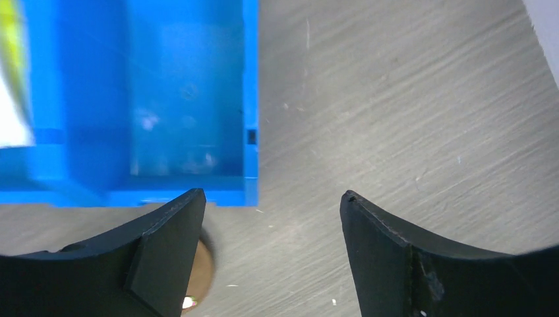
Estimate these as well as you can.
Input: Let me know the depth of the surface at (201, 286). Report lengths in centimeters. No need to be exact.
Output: The depth is 30 centimeters.
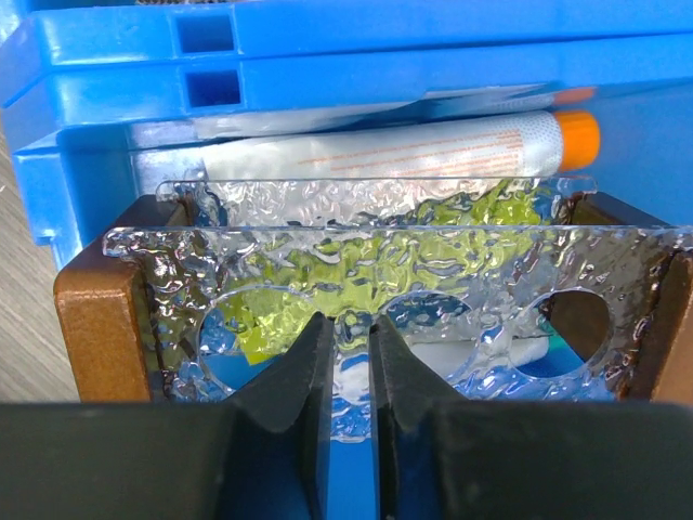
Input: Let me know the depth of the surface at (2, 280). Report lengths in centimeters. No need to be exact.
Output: The depth is 20 centimeters.
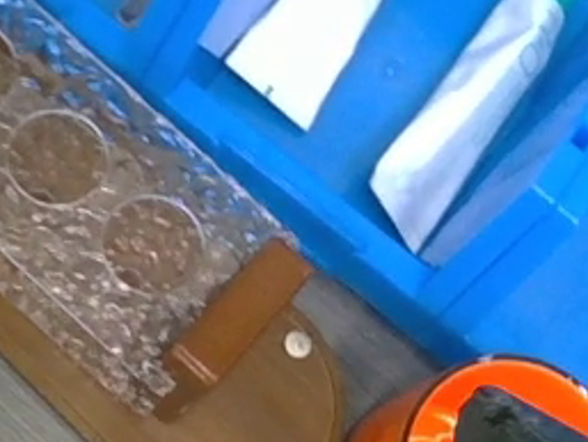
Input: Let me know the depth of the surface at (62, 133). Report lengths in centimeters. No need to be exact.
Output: The depth is 34 centimeters.
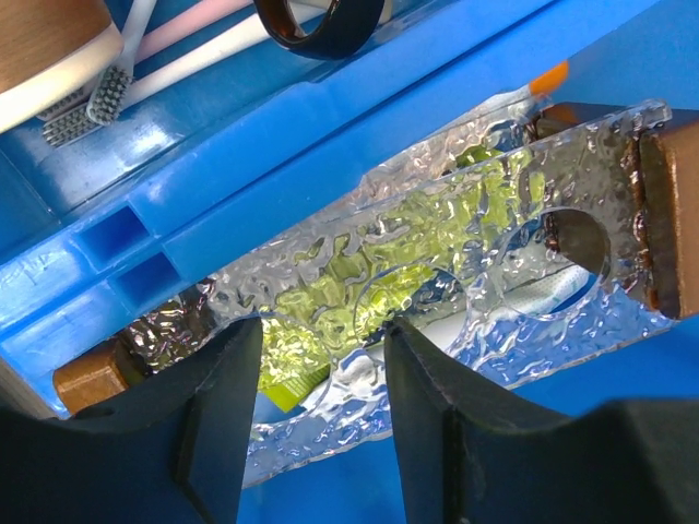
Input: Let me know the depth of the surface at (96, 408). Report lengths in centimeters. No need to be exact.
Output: The depth is 7 centimeters.
